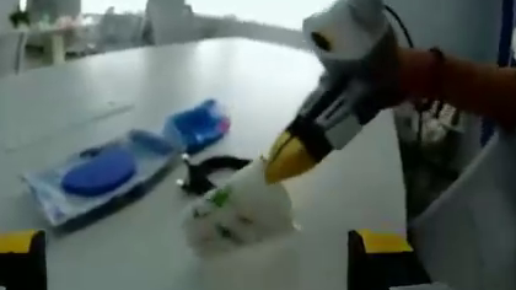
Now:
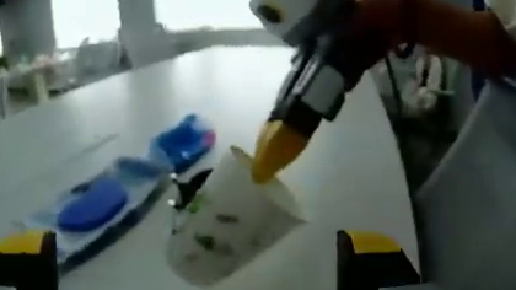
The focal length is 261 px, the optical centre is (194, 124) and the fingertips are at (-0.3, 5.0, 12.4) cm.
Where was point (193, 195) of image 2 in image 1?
[208, 184]
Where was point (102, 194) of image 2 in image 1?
[111, 163]
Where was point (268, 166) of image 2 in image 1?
[279, 174]
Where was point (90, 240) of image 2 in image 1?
[94, 205]
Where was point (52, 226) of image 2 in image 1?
[56, 187]
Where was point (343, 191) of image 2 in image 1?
[345, 201]
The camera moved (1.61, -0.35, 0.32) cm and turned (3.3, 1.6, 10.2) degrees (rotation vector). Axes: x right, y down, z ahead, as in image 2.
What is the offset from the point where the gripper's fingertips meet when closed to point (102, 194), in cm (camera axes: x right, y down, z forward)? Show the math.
In image 1: (111, 163)
Lens distortion: too large to triangulate
Estimated depth: about 33.7 cm
Right of the camera: about -12.8 cm
Down from the camera: about 9.7 cm
Offset = (right, down, depth) - fingertips = (-12.8, 9.7, 33.7) - (-0.3, 5.0, 12.4) = (-12.5, 4.7, 21.3) cm
Between the fingers? no
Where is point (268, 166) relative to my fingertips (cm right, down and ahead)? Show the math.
In image 1: (279, 174)
Lens distortion: too large to triangulate
Estimated depth: about 16.8 cm
Right of the camera: about 4.9 cm
Down from the camera: about 2.8 cm
Offset = (right, down, depth) - fingertips = (4.9, 2.8, 16.8) - (-0.3, 5.0, 12.4) = (5.2, -2.2, 4.4) cm
Between the fingers? no
